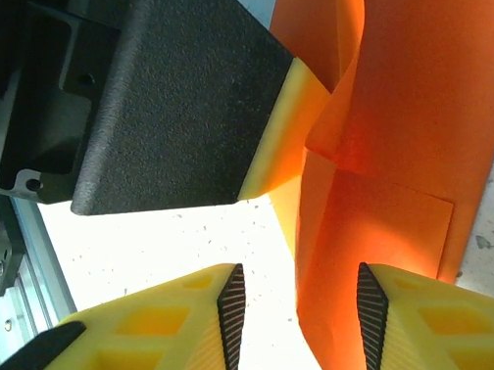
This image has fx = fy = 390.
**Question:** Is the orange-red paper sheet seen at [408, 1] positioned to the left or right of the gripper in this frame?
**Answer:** right

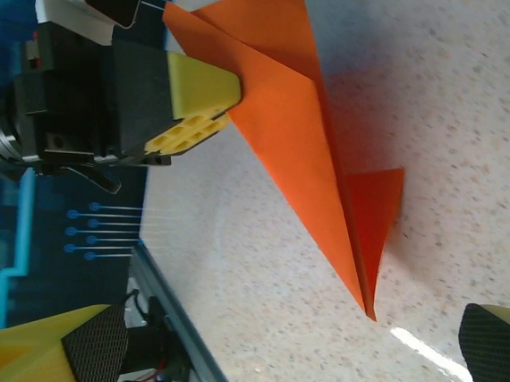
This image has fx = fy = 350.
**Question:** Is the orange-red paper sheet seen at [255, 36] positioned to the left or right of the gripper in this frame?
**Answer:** left

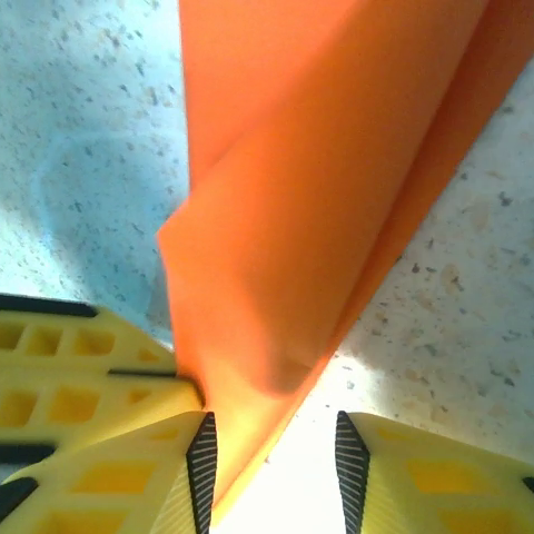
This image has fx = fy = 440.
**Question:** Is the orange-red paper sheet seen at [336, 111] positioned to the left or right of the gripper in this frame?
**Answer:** right

